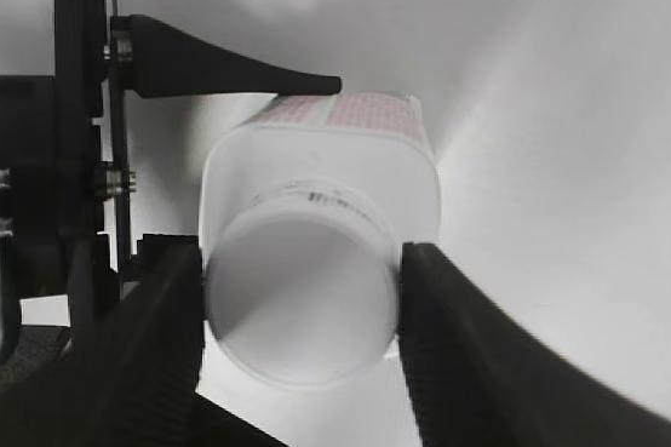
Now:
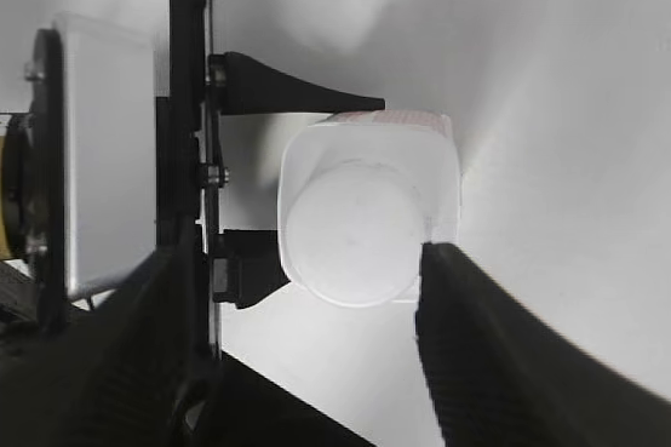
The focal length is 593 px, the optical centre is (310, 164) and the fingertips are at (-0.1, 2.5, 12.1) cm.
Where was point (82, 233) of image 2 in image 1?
out of view
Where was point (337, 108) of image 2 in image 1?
[280, 90]
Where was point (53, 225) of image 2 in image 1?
out of view
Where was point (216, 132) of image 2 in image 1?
[119, 123]
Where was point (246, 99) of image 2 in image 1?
[157, 81]
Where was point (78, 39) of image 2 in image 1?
out of view
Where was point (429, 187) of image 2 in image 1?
[399, 215]
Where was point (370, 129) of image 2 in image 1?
[320, 136]
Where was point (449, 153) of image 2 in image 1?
[423, 168]
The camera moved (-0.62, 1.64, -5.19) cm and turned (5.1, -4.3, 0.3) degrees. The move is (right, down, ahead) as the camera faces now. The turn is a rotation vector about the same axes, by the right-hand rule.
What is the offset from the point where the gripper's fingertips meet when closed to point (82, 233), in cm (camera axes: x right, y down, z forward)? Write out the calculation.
Match in image 1: out of view, so can't triangulate
Depth by eye ≈ 15.1 cm
Right of the camera = (x − centre x) × depth / focal length = (82 − 310) × 15.1 / 593 = -5.8 cm
Down from the camera = (y − centre y) × depth / focal length = (233 − 164) × 15.1 / 593 = 1.8 cm
From the fingertips = (right, down, depth) − fingertips = (-5.8, 1.8, 15.1) − (-0.1, 2.5, 12.1) = (-5.7, -0.7, 3.0) cm
Is that point where the fingertips would close? no
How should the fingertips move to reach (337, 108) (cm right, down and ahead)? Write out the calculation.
Match in image 1: (280, 90)
Lens distortion: small
Corrected for the turn = (280, 90) rotated by (-5.1, 4.3, -0.3) degrees = (324, 143)
Parallax in y = 143 − 108 = 35 px
Pixels from centre = 143 − 164 = -21 px
Depth = (focal length × move down − pixels from centre × move ahead) / parallax = (593 × 1.64 − (-21) × (-5.19)) / 35 = (972.52 − 108.99) / 35 = 863.53 / 35 = 24.7 cm
Right of the camera = (x − centre x) × depth / focal length = (337 − 310) × 24.7 / 593 = 1.1 cm
Down from the camera = (y − centre y) × depth / focal length = (108 − 164) × 24.7 / 593 = -2.3 cm
From the fingertips = (right, down, depth) − fingertips = (1.1, -2.3, 24.7) − (-0.1, 2.5, 12.1) = (1.2, -4.8, 12.6) cm
Is that point where the fingertips would close? no
